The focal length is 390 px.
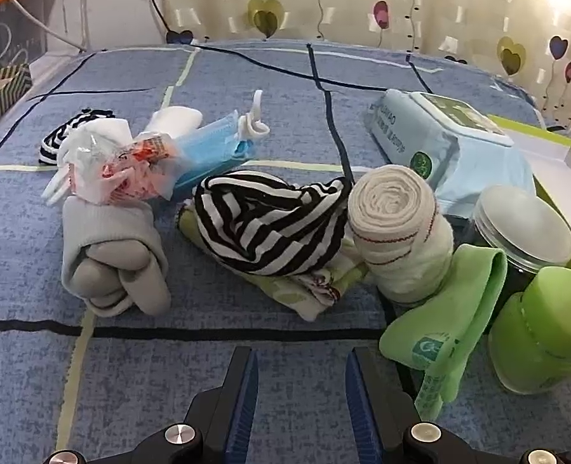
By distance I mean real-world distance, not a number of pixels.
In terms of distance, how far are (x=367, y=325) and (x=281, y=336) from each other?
4.8 centimetres

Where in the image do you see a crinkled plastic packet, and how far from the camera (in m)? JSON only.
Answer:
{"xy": [110, 163], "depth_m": 0.199}

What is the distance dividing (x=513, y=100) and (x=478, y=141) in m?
0.34

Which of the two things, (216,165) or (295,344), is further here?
(216,165)

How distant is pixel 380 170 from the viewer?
0.628ft

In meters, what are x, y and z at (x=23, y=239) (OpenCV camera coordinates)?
(-0.178, 0.002, 0.223)

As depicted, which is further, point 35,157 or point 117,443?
point 35,157

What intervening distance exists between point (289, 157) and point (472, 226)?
0.16m

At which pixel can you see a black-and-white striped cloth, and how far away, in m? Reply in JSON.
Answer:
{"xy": [268, 229], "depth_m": 0.183}

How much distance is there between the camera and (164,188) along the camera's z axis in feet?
0.71

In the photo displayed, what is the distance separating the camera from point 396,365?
0.620 ft

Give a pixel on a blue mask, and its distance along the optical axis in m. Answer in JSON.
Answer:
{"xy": [213, 146], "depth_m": 0.223}

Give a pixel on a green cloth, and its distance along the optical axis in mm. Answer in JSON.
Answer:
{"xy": [453, 324], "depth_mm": 149}

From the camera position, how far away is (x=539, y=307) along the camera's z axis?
0.16m

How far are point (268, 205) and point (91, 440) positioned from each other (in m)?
0.14

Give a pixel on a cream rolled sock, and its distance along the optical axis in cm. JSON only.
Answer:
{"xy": [394, 229], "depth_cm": 16.7}

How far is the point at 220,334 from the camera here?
7.60 inches

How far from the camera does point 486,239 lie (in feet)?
0.65

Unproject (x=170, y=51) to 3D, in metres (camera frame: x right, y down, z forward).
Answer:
(-0.172, -0.272, 0.522)

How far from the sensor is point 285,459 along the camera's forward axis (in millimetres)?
149

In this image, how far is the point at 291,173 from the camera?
1.000 feet

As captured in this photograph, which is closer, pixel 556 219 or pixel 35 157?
pixel 556 219
